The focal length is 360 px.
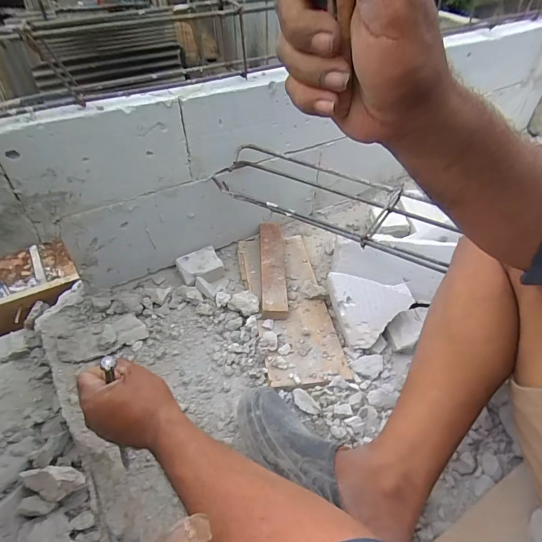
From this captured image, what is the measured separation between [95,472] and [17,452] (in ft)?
0.525

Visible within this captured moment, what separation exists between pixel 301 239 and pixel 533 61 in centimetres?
93.6

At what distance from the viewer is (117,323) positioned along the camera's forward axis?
72.4cm

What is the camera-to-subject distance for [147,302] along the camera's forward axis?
772 mm

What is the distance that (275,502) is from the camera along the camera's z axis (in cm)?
27.6

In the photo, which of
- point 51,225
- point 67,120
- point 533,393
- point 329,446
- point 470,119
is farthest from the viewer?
point 51,225

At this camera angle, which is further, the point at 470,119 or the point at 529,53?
the point at 529,53

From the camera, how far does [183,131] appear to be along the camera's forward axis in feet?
2.239

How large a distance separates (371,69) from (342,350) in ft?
1.770

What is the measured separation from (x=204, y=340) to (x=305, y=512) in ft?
1.561

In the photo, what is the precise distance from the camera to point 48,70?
566 millimetres

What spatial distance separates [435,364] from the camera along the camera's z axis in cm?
46.1

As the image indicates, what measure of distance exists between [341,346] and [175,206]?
1.455ft

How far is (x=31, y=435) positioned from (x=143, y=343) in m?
0.240

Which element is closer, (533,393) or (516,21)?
(533,393)

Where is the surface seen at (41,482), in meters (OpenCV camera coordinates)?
(-0.339, 0.313, 0.537)

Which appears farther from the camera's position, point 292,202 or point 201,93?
point 292,202

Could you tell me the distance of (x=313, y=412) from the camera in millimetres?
590

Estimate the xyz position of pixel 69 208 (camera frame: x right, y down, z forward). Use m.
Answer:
(-0.365, -0.113, 0.657)

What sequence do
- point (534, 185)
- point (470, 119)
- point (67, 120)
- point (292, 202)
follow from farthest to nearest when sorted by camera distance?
point (292, 202), point (67, 120), point (534, 185), point (470, 119)

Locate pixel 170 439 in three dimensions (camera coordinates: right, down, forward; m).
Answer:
(-0.100, 0.168, 0.363)

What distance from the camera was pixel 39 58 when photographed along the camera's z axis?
0.544 m

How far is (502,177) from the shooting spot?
0.279 meters
